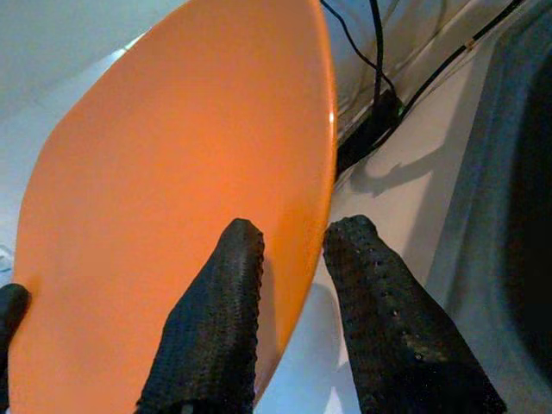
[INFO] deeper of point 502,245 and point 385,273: point 502,245
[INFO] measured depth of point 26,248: 24.5 centimeters
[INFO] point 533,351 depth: 12.5 centimeters
